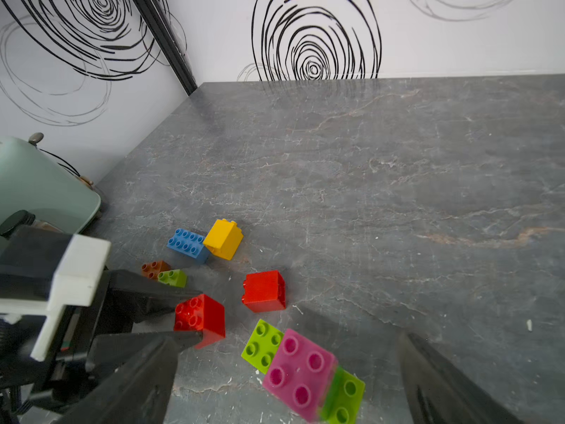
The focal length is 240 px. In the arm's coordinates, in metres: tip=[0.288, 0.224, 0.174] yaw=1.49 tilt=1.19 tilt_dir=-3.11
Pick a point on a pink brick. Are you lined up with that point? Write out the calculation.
Pink brick: pixel (299, 376)
Spot straight below the gripper: (312, 369)
Gap right in the picture ≈ -0.008 m
Gap up in the picture ≈ -0.003 m
Picture right, in the arm's axes = (cos(yaw), sin(yaw)) = (cos(1.49), sin(1.49)) = (0.081, 0.997)
Picture up, in the arm's axes = (-sin(yaw), cos(yaw)) = (-0.997, 0.081)
Move = gap right × picture right + gap up × picture up = -0.008 × (0.081, 0.997) + (-0.003) × (-0.997, 0.081) = (0.002, -0.008) m
Target = tip + move = (0.288, 0.224) + (0.002, -0.008) = (0.290, 0.216) m
Length of the move = √(0.002² + (-0.008)²) = 0.008 m
Lined up (within 0.02 m)? 0.008 < 0.02, so yes
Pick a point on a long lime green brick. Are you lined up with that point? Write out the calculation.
Long lime green brick: pixel (261, 348)
Spot straight below the gripper: (312, 369)
Gap right in the picture ≈ -0.054 m
Gap up in the picture ≈ 0.025 m
Picture right, in the arm's axes = (cos(yaw), sin(yaw)) = (cos(1.49), sin(1.49)) = (0.081, 0.997)
Picture up, in the arm's axes = (-sin(yaw), cos(yaw)) = (-0.997, 0.081)
Move = gap right × picture right + gap up × picture up = -0.054 × (0.081, 0.997) + 0.025 × (-0.997, 0.081) = (-0.029, -0.052) m
Target = tip + move = (0.288, 0.224) + (-0.029, -0.052) = (0.259, 0.172) m
Length of the move = √((-0.029)² + (-0.052)²) = 0.060 m
Lined up (within 0.02 m)? 0.060 ≥ 0.02, so no
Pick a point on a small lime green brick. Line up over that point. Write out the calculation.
Small lime green brick: pixel (174, 277)
Spot straight below the gripper: (312, 369)
Gap right in the picture ≈ -0.197 m
Gap up in the picture ≈ 0.118 m
Picture right, in the arm's axes = (cos(yaw), sin(yaw)) = (cos(1.49), sin(1.49)) = (0.081, 0.997)
Picture up, in the arm's axes = (-sin(yaw), cos(yaw)) = (-0.997, 0.081)
Move = gap right × picture right + gap up × picture up = -0.197 × (0.081, 0.997) + 0.118 × (-0.997, 0.081) = (-0.134, -0.187) m
Target = tip + move = (0.288, 0.224) + (-0.134, -0.187) = (0.154, 0.037) m
Length of the move = √((-0.134)² + (-0.187)²) = 0.230 m
Lined up already (within 0.02 m)? 0.230 ≥ 0.02, so no
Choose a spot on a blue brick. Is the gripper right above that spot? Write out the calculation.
Blue brick: pixel (186, 243)
Spot straight below the gripper: (312, 369)
Gap right in the picture ≈ -0.190 m
Gap up in the picture ≈ 0.163 m
Picture right, in the arm's axes = (cos(yaw), sin(yaw)) = (cos(1.49), sin(1.49)) = (0.081, 0.997)
Picture up, in the arm's axes = (-sin(yaw), cos(yaw)) = (-0.997, 0.081)
Move = gap right × picture right + gap up × picture up = -0.190 × (0.081, 0.997) + 0.163 × (-0.997, 0.081) = (-0.178, -0.176) m
Target = tip + move = (0.288, 0.224) + (-0.178, -0.176) = (0.110, 0.048) m
Length of the move = √((-0.178)² + (-0.176)²) = 0.250 m
Lined up (within 0.02 m)? 0.250 ≥ 0.02, so no
